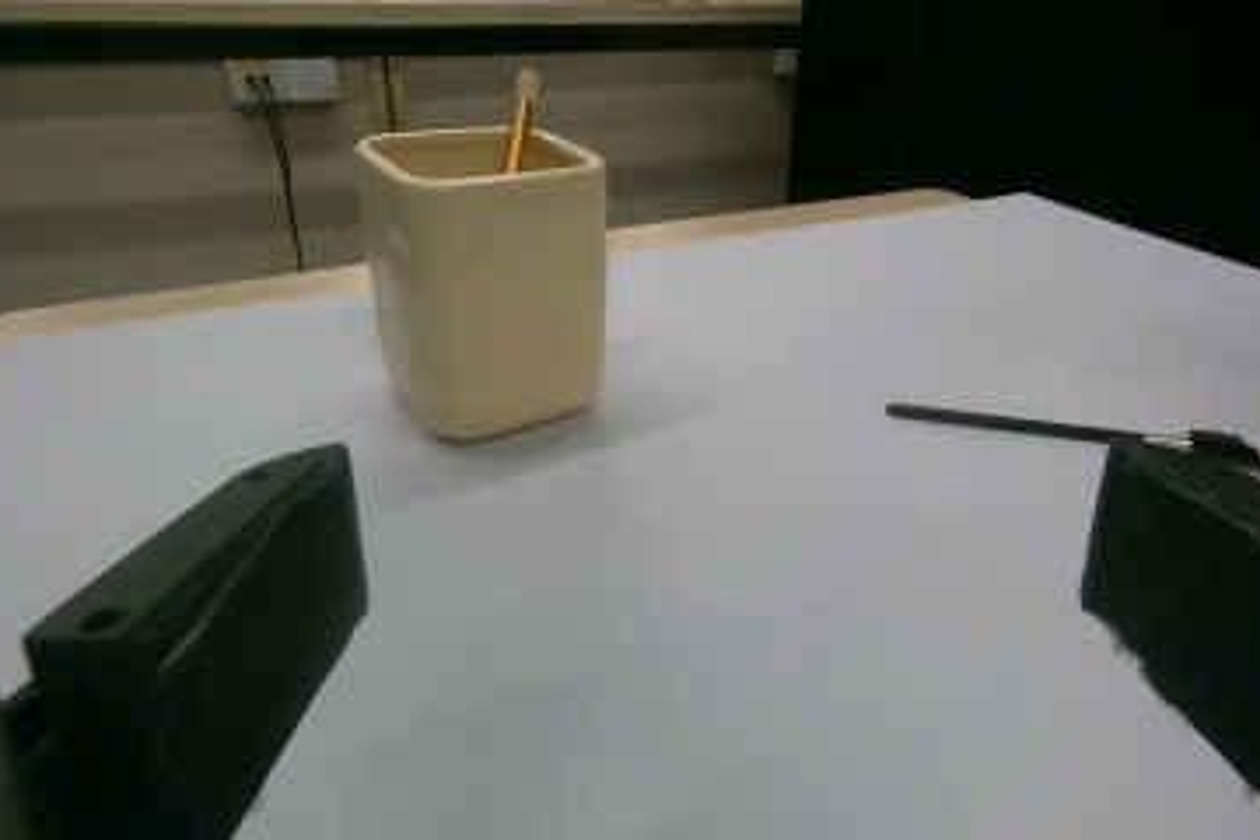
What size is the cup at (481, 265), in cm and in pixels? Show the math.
Physical span ≈ 13.7 cm
Opposite edges: (481, 127), (481, 439)
Span in the image = 439 - 127 = 312 px
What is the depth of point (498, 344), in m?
0.29
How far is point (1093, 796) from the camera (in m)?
0.20
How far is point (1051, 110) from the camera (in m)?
1.21
